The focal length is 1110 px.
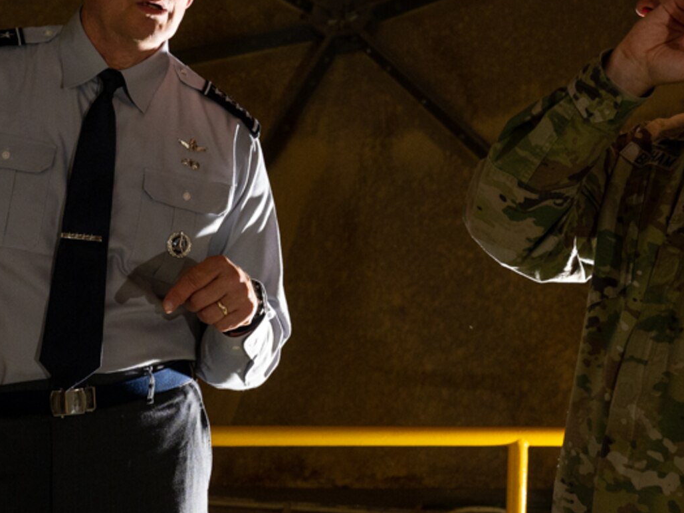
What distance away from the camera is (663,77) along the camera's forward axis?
187 cm

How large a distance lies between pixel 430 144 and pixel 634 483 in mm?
3718

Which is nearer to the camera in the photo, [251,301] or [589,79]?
[589,79]

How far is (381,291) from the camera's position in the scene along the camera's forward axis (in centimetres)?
553

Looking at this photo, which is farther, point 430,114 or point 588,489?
point 430,114

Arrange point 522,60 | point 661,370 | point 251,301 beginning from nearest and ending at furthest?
point 661,370
point 251,301
point 522,60

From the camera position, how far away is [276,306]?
2625 millimetres

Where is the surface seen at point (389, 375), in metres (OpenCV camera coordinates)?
(0.24, 0.59, 5.55)

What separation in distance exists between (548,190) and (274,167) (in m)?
3.66

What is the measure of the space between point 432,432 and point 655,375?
5.40 feet

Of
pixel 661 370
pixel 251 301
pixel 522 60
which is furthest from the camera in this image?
pixel 522 60

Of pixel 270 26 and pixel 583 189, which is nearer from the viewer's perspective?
pixel 583 189

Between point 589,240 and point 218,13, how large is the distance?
3.67 metres

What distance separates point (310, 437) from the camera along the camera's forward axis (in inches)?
133

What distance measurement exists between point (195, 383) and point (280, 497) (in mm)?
3385

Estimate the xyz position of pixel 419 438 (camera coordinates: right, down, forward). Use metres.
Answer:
(0.24, 0.56, 3.44)

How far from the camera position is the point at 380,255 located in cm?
554

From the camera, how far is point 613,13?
5169mm

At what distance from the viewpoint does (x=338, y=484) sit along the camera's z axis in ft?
18.8

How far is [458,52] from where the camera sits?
5.41m

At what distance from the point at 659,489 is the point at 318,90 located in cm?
399

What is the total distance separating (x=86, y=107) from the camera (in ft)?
8.04

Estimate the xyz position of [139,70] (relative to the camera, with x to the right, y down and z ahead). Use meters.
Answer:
(-0.45, -0.42, 2.51)
